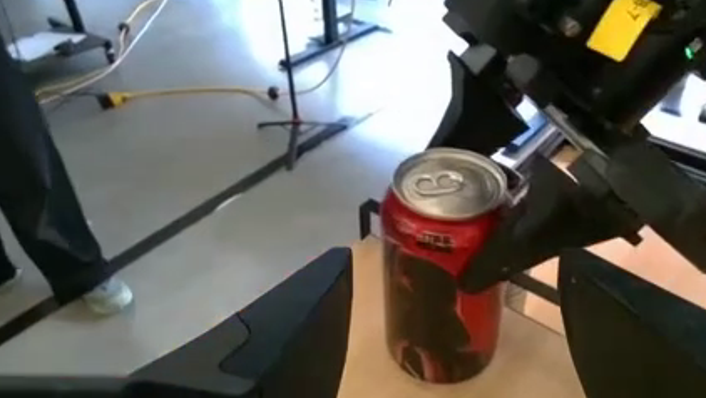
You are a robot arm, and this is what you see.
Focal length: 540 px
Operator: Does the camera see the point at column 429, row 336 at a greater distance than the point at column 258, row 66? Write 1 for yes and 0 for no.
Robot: 0
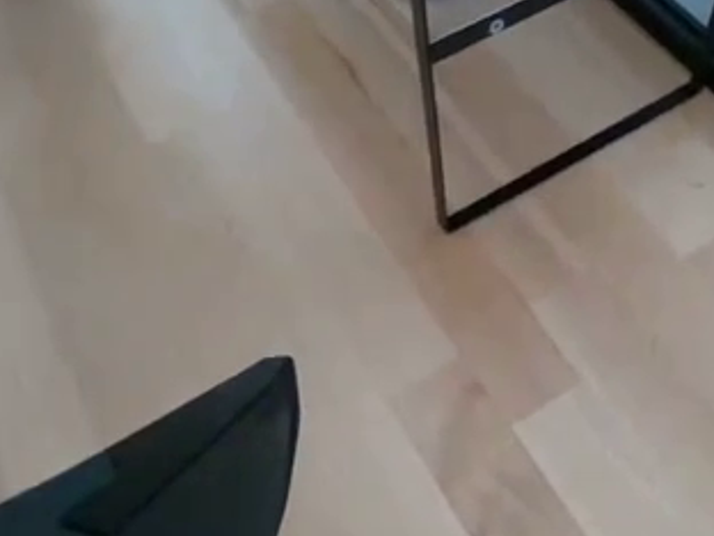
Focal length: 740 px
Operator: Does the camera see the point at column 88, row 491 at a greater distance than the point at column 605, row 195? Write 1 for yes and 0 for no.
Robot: 0
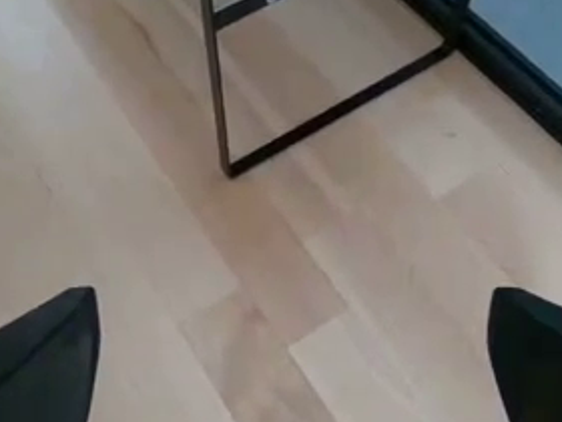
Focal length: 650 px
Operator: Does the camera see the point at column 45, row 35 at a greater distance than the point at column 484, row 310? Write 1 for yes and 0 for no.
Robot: 1
